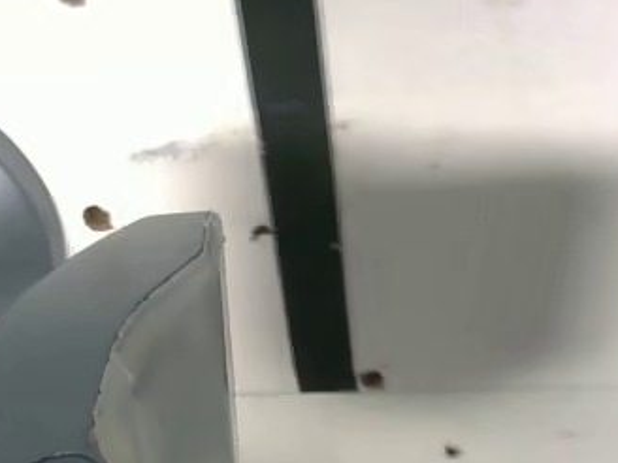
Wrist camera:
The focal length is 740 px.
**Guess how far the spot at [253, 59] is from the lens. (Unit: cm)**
19.2 cm

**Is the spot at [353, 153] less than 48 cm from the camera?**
yes

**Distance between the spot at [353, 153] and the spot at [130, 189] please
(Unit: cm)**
6.5 cm

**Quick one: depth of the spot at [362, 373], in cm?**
24.4 cm

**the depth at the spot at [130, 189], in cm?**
21.2 cm

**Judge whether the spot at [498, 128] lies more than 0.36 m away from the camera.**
no

